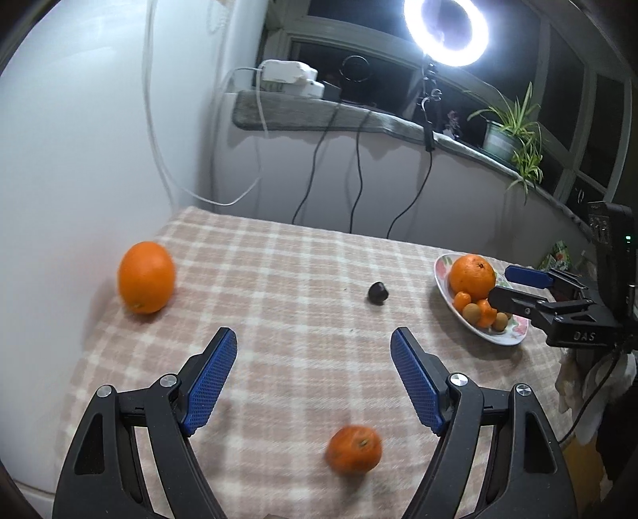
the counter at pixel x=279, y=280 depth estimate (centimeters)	28.3
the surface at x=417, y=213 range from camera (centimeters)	57.0
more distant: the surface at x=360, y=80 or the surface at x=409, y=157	surface at x=360, y=80
